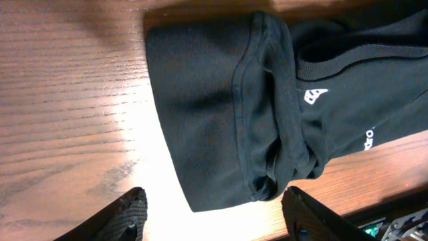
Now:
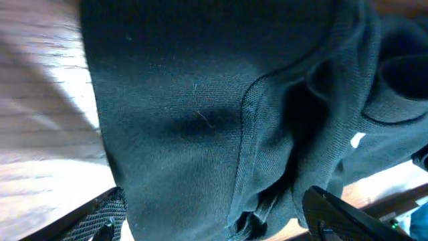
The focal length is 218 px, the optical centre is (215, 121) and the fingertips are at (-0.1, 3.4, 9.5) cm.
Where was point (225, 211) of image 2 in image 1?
[237, 164]
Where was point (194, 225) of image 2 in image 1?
[218, 172]
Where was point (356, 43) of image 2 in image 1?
[278, 39]
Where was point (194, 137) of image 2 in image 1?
[205, 108]
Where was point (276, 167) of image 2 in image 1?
[266, 128]
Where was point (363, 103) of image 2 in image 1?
[296, 72]
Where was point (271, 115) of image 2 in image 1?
[250, 91]
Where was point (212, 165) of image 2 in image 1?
[219, 125]
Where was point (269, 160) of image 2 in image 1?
[259, 122]
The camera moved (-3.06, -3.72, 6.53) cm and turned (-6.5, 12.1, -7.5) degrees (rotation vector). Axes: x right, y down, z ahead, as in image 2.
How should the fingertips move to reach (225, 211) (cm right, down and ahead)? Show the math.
Same point in image 1: (237, 164)
Lens distortion: small
Corrected for the turn = (237, 164) rotated by (6.5, -12.1, 7.5) degrees = (187, 138)
Disparity in y = 138 - 211 = -73 px
Pixels from centre = 138 - 121 = 17 px
Depth = (focal length · move down - pixels from centre · move ahead) / disparity = (218 · (-3.72) - 17 · 6.53) / (-73) = (-810.96 - 111.01) / (-73) = -921.97 / (-73) = 12.6 cm
Right of the camera = (x - centre x) · depth / focal length = (225 - 215) · 12.6 / 218 = 0.6 cm
Down from the camera = (y - centre y) · depth / focal length = (211 - 121) · 12.6 / 218 = 5.2 cm
Offset = (right, down, depth) - fingertips = (0.6, 5.2, 12.6) - (-0.1, 3.4, 9.5) = (0.7, 1.8, 3.1) cm
Between the fingers? no
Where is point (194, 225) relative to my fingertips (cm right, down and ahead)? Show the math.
Same point in image 1: (218, 172)
Lens distortion: small
Corrected for the turn = (218, 172) rotated by (6.5, -12.1, 7.5) degrees = (167, 144)
Disparity in y = 144 - 225 = -81 px
Pixels from centre = 144 - 121 = 23 px
Depth = (focal length · move down - pixels from centre · move ahead) / disparity = (218 · (-3.72) - 23 · 6.53) / (-81) = (-810.96 - 150.19) / (-81) = -961.15 / (-81) = 11.9 cm
Right of the camera = (x - centre x) · depth / focal length = (194 - 215) · 11.9 / 218 = -1.1 cm
Down from the camera = (y - centre y) · depth / focal length = (225 - 121) · 11.9 / 218 = 5.7 cm
Offset = (right, down, depth) - fingertips = (-1.1, 5.7, 11.9) - (-0.1, 3.4, 9.5) = (-1.0, 2.3, 2.4) cm
Between the fingers? no
